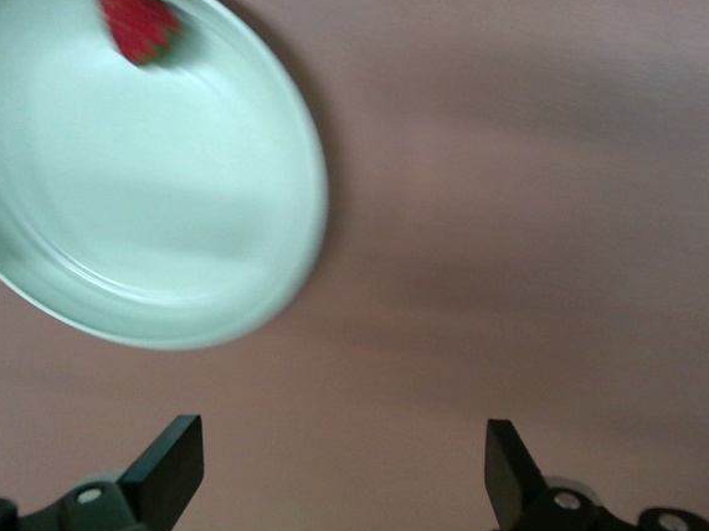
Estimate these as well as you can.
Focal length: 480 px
Q: For this image, determine the depth of pixel (x=96, y=97). Reply in plain English.
A: About 24.7 cm.
Q: what depth is pixel (x=404, y=165) at
Reply in plain English.
A: Looks like 25.6 cm.
Q: How much distance separates the camera from pixel (x=442, y=254)? Reply in plain English.
A: Around 27.8 cm.
Q: whats closer to the camera pixel (x=630, y=417) or pixel (x=205, y=175)
Reply in plain English.
A: Pixel (x=205, y=175) is nearer the lens.
